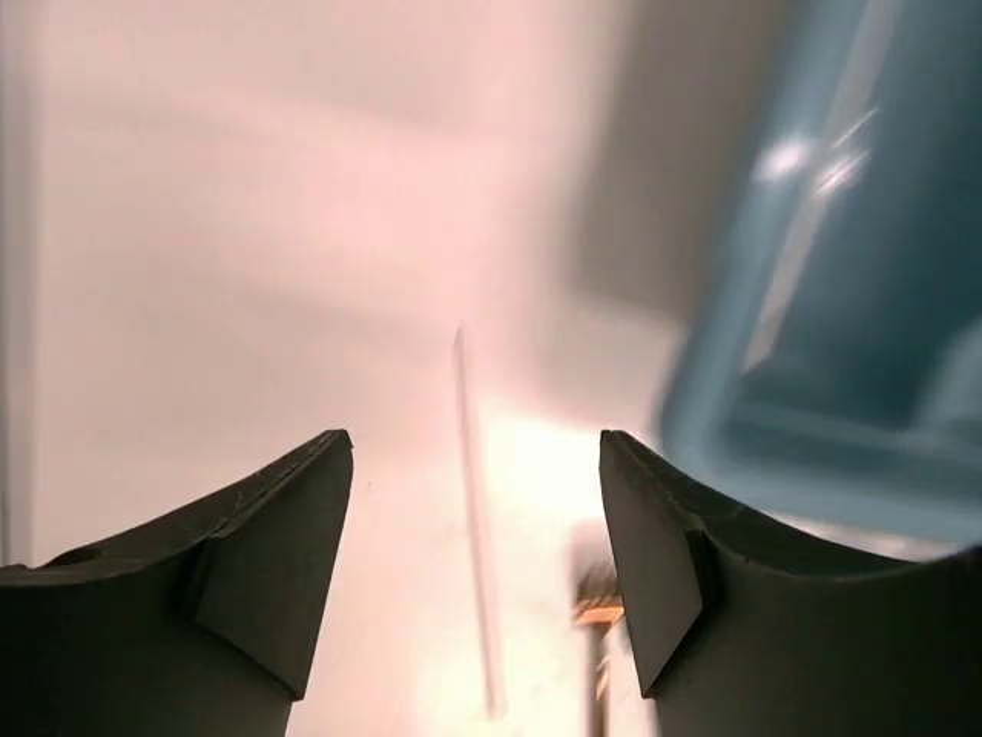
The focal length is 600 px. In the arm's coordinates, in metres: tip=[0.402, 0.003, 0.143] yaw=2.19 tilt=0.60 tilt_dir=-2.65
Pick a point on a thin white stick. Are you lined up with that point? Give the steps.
Thin white stick: at (476, 495)
Spot straight below the gripper: (458, 335)
Gap right in the image ≈ 0.007 m
Gap up in the image ≈ -0.081 m
Image right, in the arm's axes = (cos(yaw), sin(yaw)) = (cos(2.19), sin(2.19)) = (-0.580, 0.814)
Image up, in the arm's axes = (-sin(yaw), cos(yaw)) = (-0.814, -0.580)
Move = gap right * image right + gap up * image up = 0.007 * (-0.580, 0.814) + (-0.081) * (-0.814, -0.580) = (0.062, 0.053) m
Goal = tip + move = (0.402, 0.003) + (0.062, 0.053) = (0.464, 0.056) m
Length of the move = sqrt(0.062^2 + 0.053^2) = 0.082 m
Lined up (within 0.02 m)? 0.082 >= 0.02, so no
